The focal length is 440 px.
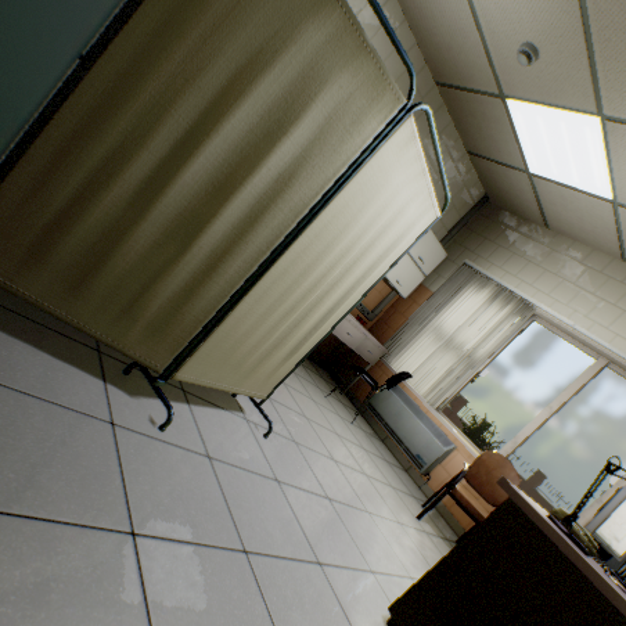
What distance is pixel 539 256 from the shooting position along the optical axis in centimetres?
547

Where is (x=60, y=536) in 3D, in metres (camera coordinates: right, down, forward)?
(-0.66, 0.59, 1.11)

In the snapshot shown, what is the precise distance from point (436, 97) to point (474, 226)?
188cm

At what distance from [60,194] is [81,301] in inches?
15.4

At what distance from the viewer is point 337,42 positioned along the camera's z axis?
166 cm

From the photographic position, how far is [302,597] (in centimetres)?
165

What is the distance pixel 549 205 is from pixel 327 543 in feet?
15.0

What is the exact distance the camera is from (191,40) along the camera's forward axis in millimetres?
1486

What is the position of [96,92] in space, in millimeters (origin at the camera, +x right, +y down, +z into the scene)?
(-681, -685, 1455)

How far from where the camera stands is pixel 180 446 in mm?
1897

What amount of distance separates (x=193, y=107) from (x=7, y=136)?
1.09m

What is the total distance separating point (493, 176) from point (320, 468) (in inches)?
172

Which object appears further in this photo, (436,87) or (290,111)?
(436,87)

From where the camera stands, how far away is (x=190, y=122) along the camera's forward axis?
1583mm

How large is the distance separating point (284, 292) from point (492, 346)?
12.5ft

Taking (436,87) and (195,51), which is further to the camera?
(436,87)

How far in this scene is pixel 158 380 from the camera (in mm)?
1941

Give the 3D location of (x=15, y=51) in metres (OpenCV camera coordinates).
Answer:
(-0.35, -0.30, 0.55)

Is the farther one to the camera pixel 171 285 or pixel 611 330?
pixel 611 330

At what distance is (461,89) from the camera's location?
4713 mm

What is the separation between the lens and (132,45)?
1442 millimetres

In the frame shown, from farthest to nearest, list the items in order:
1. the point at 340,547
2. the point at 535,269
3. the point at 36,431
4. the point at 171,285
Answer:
1. the point at 535,269
2. the point at 340,547
3. the point at 171,285
4. the point at 36,431

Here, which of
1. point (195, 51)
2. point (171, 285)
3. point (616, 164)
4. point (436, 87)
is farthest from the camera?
point (436, 87)
